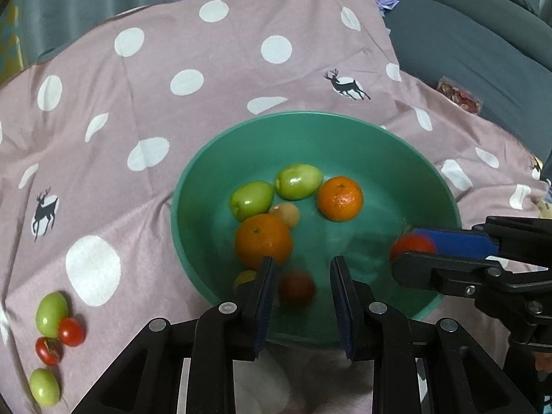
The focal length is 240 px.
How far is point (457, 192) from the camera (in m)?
0.30
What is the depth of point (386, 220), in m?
0.23
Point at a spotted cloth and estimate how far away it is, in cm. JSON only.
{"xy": [168, 78], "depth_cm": 36.9}
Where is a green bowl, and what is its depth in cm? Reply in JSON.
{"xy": [404, 190], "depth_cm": 21.5}
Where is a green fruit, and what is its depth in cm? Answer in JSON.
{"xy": [297, 182], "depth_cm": 22.8}
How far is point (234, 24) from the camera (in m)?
0.40
